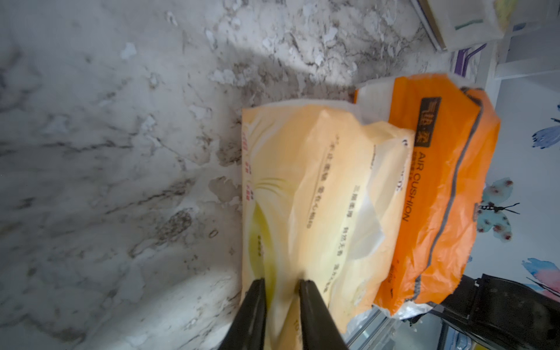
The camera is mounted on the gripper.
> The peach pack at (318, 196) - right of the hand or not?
Yes.
